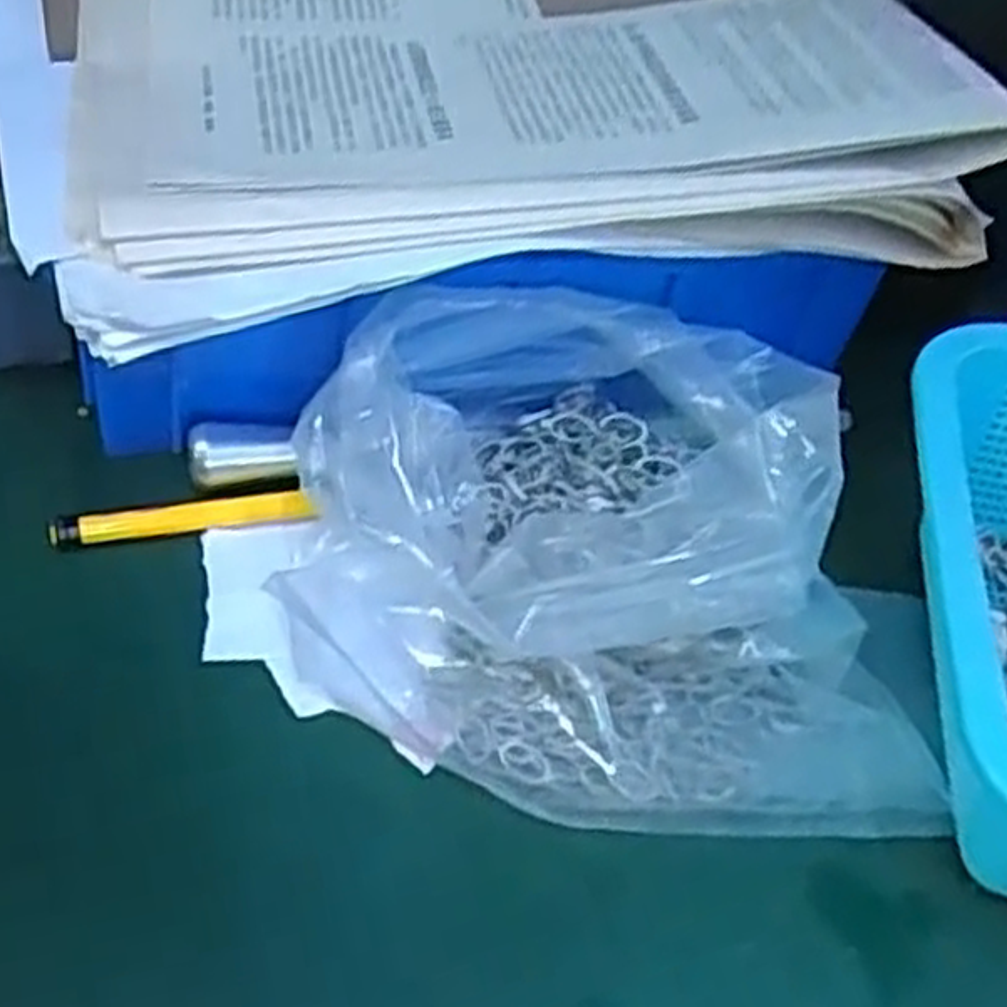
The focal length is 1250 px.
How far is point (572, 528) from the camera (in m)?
0.326
